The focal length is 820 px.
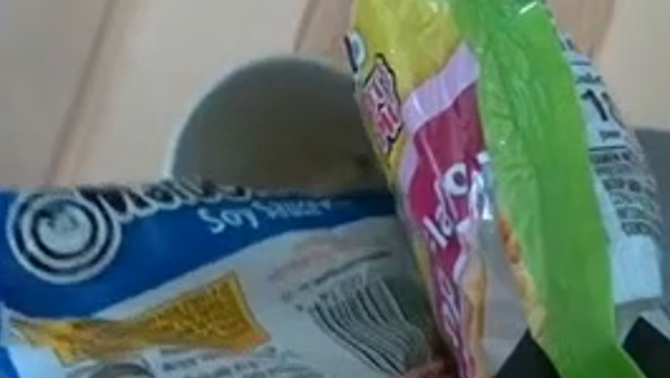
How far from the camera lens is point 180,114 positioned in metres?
0.248

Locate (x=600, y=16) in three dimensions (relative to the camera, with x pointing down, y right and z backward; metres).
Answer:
(-0.051, 0.078, -0.232)

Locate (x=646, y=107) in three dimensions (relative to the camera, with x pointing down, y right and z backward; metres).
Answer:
(-0.024, 0.090, -0.226)

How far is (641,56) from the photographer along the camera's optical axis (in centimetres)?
22.8

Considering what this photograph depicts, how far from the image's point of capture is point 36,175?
25.2 centimetres

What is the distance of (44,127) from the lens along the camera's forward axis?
25.4cm

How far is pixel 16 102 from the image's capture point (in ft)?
0.841

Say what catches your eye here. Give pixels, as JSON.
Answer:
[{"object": "blue noodle packet", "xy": [202, 356]}]

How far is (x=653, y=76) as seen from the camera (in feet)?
0.744

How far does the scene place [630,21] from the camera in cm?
23.0

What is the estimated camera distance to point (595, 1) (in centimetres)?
23.3
